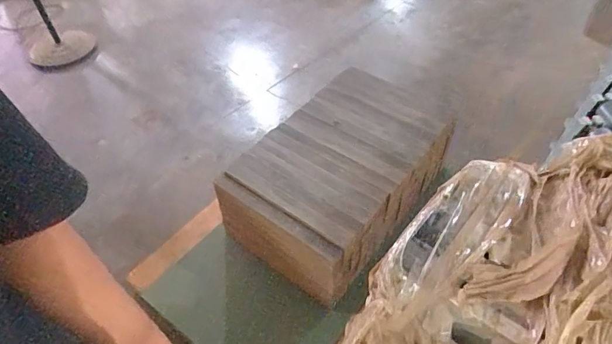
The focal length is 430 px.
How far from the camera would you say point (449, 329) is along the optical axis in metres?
0.353

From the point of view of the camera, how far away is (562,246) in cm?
36.3

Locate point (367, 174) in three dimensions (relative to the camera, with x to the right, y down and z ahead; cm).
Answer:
(20.9, 0.7, 147.7)

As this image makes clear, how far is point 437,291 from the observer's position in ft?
1.193

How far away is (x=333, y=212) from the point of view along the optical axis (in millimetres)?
1386

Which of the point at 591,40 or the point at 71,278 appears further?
the point at 591,40

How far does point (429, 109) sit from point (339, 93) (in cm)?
40.9

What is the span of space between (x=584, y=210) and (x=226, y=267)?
1427 mm

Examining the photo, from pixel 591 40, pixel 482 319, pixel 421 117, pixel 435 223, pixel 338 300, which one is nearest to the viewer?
pixel 482 319

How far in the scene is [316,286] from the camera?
5.009ft

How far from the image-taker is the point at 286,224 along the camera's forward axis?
1.360m

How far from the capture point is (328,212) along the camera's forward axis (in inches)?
54.65

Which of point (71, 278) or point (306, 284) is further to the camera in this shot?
point (306, 284)

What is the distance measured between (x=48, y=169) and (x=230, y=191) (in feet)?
3.479

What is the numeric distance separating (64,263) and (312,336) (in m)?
1.239

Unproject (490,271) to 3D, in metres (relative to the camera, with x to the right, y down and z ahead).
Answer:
(0.156, 0.084, 0.365)

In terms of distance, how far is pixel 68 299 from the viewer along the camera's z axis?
0.427 meters

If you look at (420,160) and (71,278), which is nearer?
(71,278)

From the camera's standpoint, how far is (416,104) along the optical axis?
5.724 feet

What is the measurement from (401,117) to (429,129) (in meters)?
0.126

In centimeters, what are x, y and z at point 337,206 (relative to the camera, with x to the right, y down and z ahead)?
(10.2, 11.3, 140.0)

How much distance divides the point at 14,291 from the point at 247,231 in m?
1.158

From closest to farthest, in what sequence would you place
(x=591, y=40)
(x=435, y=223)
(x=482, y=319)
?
(x=482, y=319) → (x=435, y=223) → (x=591, y=40)
